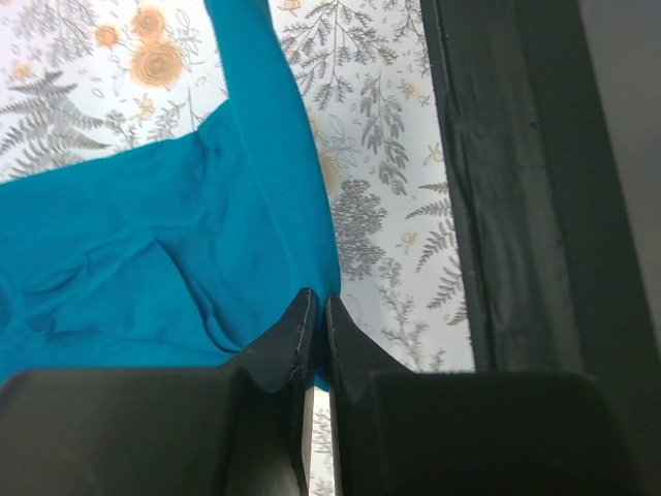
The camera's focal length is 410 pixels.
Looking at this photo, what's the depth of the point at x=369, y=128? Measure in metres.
0.335 metres.
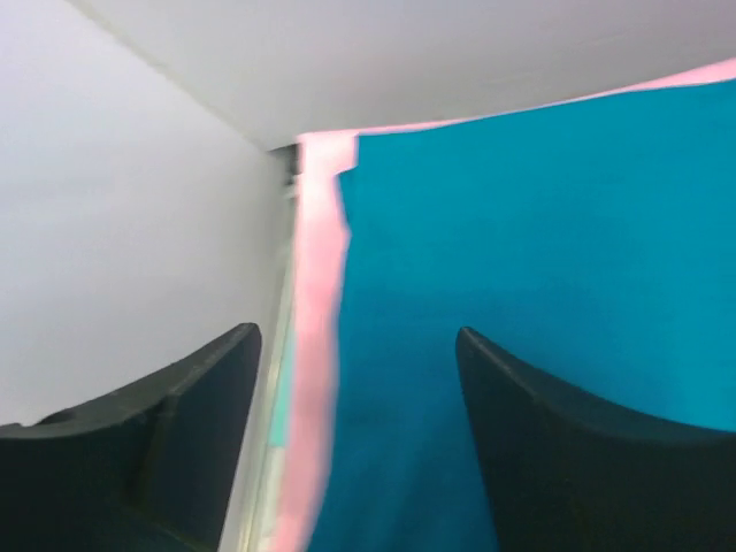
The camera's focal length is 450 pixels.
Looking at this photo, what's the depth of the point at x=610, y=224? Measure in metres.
0.163 metres.
